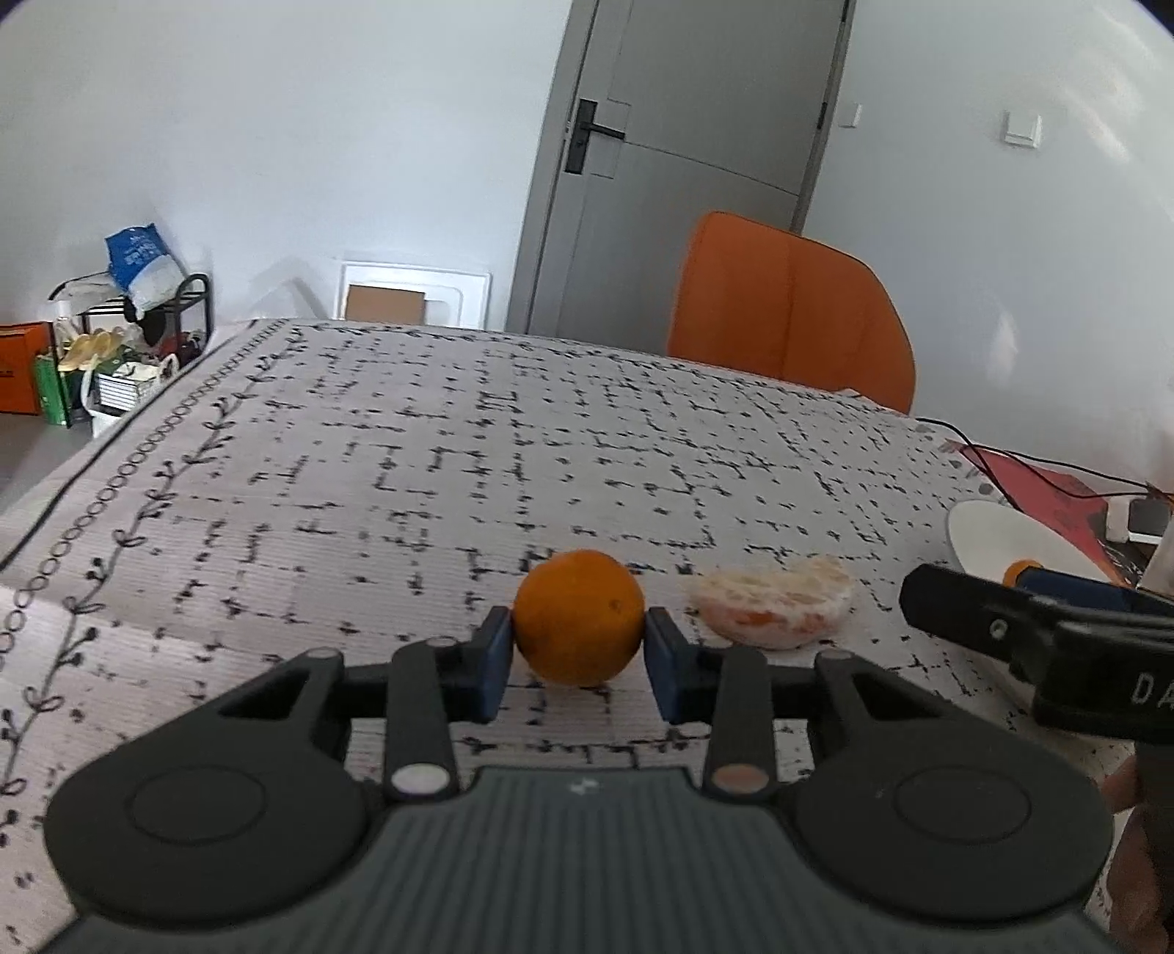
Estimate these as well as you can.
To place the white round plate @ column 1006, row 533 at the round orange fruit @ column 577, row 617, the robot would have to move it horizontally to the left in the image.
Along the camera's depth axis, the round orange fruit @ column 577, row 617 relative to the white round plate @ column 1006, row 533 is closer.
